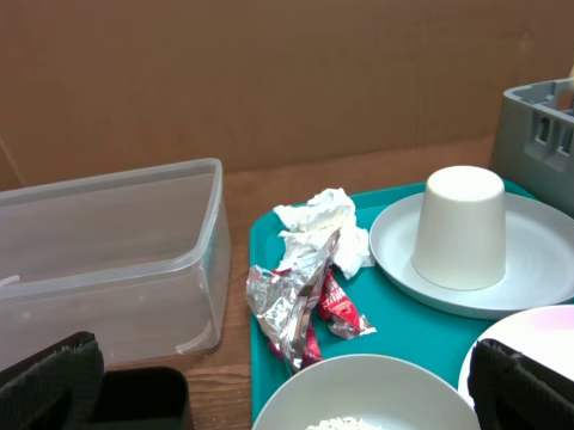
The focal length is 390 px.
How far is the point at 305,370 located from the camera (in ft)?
0.718

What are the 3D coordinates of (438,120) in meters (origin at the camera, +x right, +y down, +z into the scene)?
(0.231, -0.145, 0.591)

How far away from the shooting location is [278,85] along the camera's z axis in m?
0.568

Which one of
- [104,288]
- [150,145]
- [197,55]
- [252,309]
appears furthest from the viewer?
[150,145]

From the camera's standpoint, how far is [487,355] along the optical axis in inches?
3.48

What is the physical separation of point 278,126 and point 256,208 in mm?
157

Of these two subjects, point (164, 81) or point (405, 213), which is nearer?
point (405, 213)

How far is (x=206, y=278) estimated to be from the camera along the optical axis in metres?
0.275

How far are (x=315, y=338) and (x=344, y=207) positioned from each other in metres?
0.149

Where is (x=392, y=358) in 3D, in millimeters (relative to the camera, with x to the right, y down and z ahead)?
(60, 82, 220)

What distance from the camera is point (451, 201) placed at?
29.3 cm

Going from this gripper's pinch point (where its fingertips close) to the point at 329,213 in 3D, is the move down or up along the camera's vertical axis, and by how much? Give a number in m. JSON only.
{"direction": "up", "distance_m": 0.036}

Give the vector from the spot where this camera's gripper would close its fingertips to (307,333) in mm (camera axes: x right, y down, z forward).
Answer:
(16, 54, 191)

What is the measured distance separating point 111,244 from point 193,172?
0.131 metres

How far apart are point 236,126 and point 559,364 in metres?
0.492

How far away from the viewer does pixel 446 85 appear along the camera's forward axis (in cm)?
56.7

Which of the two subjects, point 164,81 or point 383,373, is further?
point 164,81

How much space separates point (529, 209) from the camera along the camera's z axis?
15.17 inches

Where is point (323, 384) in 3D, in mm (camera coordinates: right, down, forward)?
(21, 98, 224)

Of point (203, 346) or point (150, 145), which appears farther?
point (150, 145)

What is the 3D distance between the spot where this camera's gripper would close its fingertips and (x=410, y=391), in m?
0.158

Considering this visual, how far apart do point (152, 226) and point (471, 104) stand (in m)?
0.486

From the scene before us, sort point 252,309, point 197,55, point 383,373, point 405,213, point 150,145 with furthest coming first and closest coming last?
point 150,145
point 197,55
point 405,213
point 252,309
point 383,373

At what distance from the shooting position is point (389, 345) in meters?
0.288

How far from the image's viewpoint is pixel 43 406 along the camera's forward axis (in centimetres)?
7.3

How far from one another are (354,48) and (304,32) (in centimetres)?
7.3

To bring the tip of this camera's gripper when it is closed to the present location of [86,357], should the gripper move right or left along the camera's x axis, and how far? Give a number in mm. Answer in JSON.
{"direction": "left", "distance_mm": 45}
